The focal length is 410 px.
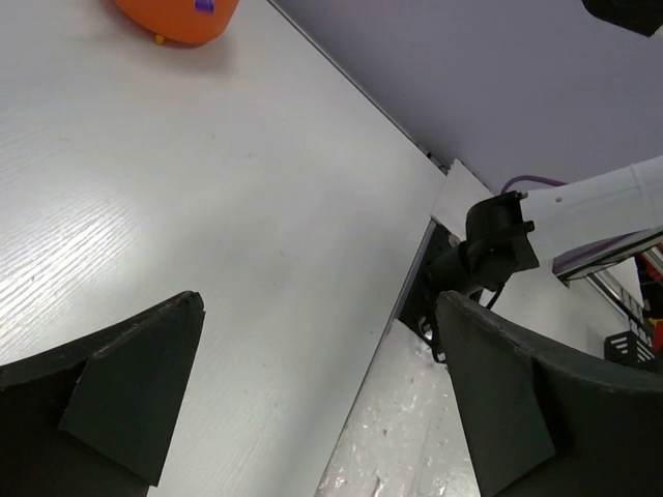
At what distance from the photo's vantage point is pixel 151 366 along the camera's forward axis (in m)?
0.110

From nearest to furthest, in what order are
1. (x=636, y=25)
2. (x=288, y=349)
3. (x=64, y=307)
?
1. (x=636, y=25)
2. (x=64, y=307)
3. (x=288, y=349)

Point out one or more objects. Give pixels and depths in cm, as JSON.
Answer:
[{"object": "cup", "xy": [176, 16], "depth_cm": 42.5}]

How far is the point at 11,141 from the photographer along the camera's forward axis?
316 mm

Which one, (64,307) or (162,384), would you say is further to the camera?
(64,307)

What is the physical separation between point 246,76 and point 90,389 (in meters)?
0.506

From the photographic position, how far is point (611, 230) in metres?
0.388

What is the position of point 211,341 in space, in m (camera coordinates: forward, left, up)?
(0.335, 0.102, -0.072)

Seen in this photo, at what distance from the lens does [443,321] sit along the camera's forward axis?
0.483 feet

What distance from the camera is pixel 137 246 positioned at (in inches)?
13.19

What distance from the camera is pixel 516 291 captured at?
649 millimetres

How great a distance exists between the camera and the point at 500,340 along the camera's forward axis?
3.76 inches

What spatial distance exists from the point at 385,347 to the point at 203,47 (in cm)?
42.1

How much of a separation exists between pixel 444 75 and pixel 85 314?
0.609 m

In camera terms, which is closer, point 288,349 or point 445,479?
point 288,349

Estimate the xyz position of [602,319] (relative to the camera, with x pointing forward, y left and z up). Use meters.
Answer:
(0.788, -0.526, -0.128)

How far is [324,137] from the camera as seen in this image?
0.550 m

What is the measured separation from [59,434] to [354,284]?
1.276 ft
